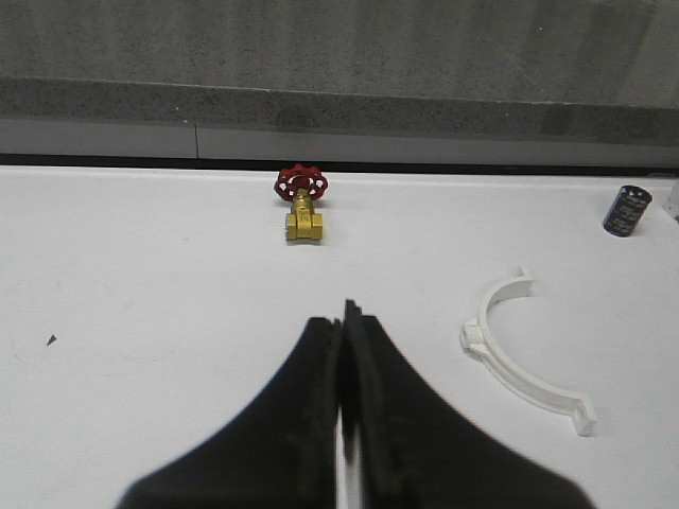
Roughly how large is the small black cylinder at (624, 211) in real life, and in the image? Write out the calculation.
Physical span ≈ 5.3 cm
Endpoints: (611, 233), (640, 188)
Span in the image = sqrt((640 - 611)^2 + (233 - 188)^2) = 54 px
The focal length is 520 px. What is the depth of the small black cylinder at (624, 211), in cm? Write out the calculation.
Distance from the camera = focal length * physical span / span in the image = 520 * 5.3 / 54 = 51.0 cm
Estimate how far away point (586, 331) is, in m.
0.435
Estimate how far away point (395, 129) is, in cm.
55.1
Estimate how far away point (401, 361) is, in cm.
9.7
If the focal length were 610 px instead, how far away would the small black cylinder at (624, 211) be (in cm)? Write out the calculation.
Distance from the camera = focal length * physical span / span in the image = 610 * 5.3 / 54 = 59.9 cm
